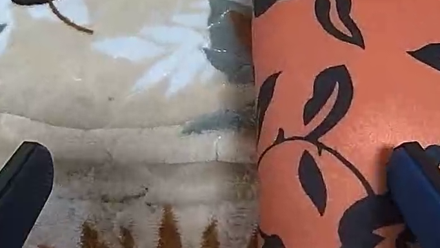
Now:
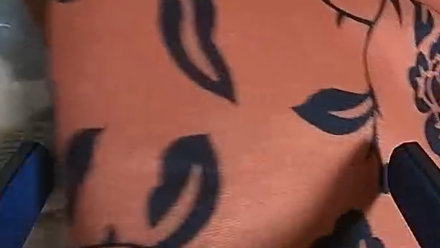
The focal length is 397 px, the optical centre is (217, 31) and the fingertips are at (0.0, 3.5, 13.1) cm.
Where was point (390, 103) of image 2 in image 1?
out of view
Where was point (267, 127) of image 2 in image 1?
[387, 61]
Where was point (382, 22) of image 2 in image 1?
out of view
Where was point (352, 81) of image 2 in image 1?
out of view
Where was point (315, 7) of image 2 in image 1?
out of view
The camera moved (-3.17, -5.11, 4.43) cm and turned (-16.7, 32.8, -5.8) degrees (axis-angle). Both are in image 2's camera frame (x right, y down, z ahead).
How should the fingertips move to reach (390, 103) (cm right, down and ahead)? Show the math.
Same point in image 1: out of view, so can't triangulate
Depth by eye: about 12.8 cm
Right of the camera: about 6.1 cm
Down from the camera: about 2.5 cm
From the fingertips = (right, down, depth) - fingertips = (6.1, 2.5, 12.8) - (0.0, 3.5, 13.1) = (6.1, -1.0, -0.3) cm
Would the fingertips close on that exact spot? no
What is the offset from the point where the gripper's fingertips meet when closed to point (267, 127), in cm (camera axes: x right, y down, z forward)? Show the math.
Same point in image 1: (387, 61)
Lens distortion: large, but it mostly cancels out here
Without the rotation = (387, 61) rotated by (16.7, -32.8, 5.8) degrees = (152, -52)
Shift in y = -52 - 127 = -179 px
Pixels from centre = -52 - 31 = -83 px
Depth = (focal length * move down - pixels from centre * move ahead) / shift = (397 * (-5.11) - (-83) * 4.43) / (-179) = (-2028.67 - (-367.69)) / (-179) = -1660.98 / (-179) = 9.3 cm
Right of the camera = (x - centre x) * depth / focal length = (267 - 217) * 9.3 / 397 = 1.2 cm
Down from the camera = (y - centre y) * depth / focal length = (127 - 31) * 9.3 / 397 = 2.2 cm
From the fingertips = (right, down, depth) - fingertips = (1.2, 2.2, 9.3) - (0.0, 3.5, 13.1) = (1.2, -1.3, -3.8) cm
Would the fingertips close on that exact spot? no
